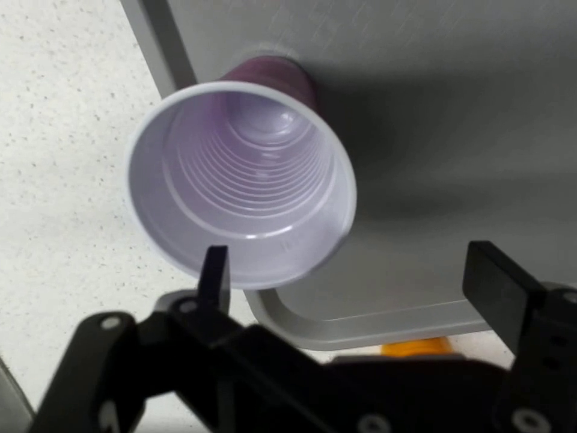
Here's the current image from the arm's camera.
[INFO] range offset point <17, 67> behind point <167, 323>: 157 millimeters
[INFO] depth reading for point <250, 104>: 273 millimeters
[INFO] camera depth of point <526, 400>: 77 millimeters
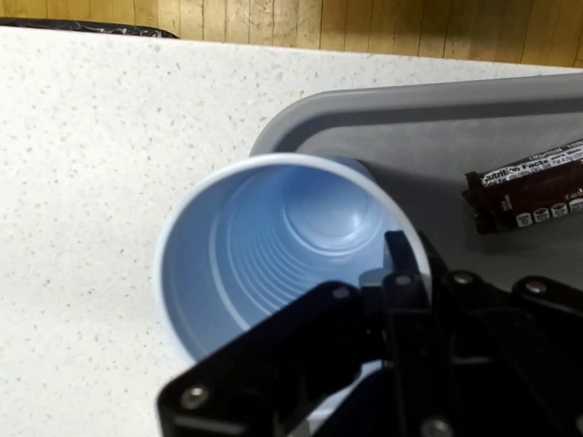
[INFO] depth reading for point <84, 67>: 274 millimeters
[INFO] camera depth of point <8, 277>: 335 millimeters
